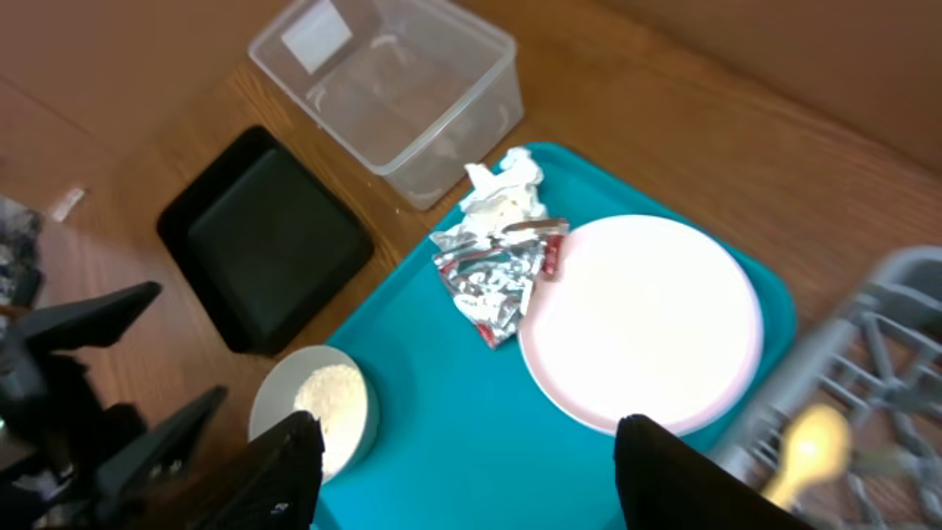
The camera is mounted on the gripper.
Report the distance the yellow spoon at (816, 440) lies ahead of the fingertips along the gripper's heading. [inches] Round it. 6 inches
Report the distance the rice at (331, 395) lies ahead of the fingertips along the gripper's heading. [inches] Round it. 11 inches
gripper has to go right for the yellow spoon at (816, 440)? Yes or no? Yes
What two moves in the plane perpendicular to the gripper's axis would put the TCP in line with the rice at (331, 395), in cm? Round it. Left by 13 centimetres and down by 23 centimetres
